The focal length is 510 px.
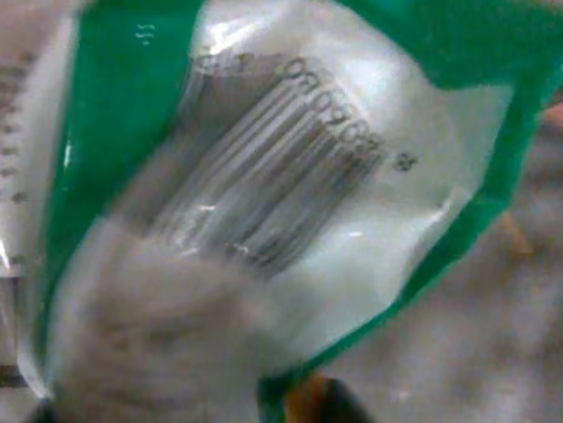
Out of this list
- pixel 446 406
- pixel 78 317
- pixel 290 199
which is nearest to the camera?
pixel 78 317

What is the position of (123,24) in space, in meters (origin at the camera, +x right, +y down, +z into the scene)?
(-0.034, -0.041, 0.107)

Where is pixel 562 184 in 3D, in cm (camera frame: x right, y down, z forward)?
(7.2, -0.7, 14.5)

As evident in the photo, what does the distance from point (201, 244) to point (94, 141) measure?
3.5cm

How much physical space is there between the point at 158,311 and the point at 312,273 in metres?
0.033

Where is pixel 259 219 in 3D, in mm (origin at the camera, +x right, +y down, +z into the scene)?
(-5, 2, 98)

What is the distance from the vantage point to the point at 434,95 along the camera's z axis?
119mm

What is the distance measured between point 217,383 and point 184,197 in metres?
0.034

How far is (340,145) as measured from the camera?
107 millimetres

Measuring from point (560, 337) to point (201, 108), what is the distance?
0.115m

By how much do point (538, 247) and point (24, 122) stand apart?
13.6 centimetres

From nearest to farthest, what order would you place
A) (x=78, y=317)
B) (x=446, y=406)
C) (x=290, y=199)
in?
(x=78, y=317), (x=290, y=199), (x=446, y=406)

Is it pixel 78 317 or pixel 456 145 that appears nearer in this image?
pixel 78 317

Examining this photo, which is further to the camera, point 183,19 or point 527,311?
point 527,311

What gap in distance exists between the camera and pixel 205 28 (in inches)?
4.23

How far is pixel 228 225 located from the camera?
9.5cm

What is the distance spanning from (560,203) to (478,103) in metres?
0.044

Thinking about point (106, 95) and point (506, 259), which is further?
point (506, 259)

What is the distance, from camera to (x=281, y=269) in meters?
0.097

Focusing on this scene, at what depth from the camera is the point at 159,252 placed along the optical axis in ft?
0.283

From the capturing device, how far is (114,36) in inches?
4.20

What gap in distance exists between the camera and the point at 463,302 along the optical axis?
0.483ft

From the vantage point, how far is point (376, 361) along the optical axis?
0.456 ft
